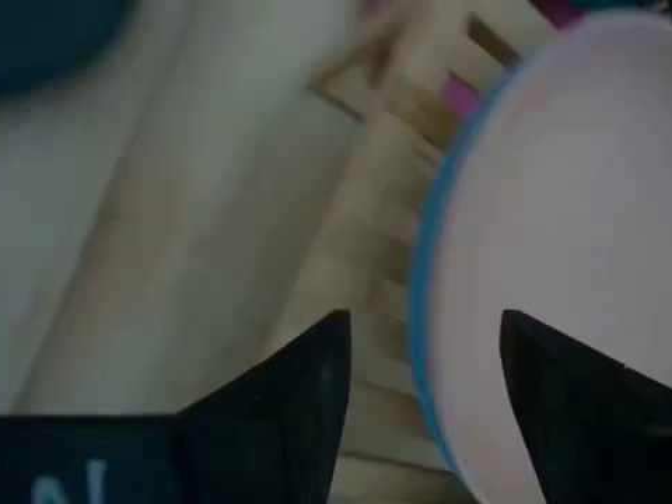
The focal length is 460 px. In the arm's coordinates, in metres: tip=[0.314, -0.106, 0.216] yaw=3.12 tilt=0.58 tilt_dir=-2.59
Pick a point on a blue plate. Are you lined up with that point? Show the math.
Blue plate: pixel (422, 301)
Spot straight below the gripper: (247, 271)
Error right in the image ≈ 0.011 m
Error up in the image ≈ 0.004 m
Image right, in the arm's axes = (cos(yaw), sin(yaw)) = (cos(3.12), sin(3.12)) = (-1.000, 0.022)
Image up, in the arm's axes = (-sin(yaw), cos(yaw)) = (-0.022, -1.000)
Move = error right × image right + error up × image up = 0.011 × (-1.000, 0.022) + 0.004 × (-0.022, -1.000) = (-0.011, -0.004) m
Goal = tip + move = (0.314, -0.106) + (-0.011, -0.004) = (0.303, -0.110) m
Distance to move = √((-0.011)² + (-0.004)²) = 0.012 m
Lined up (within 0.02 m)? 0.012 < 0.02, so yes
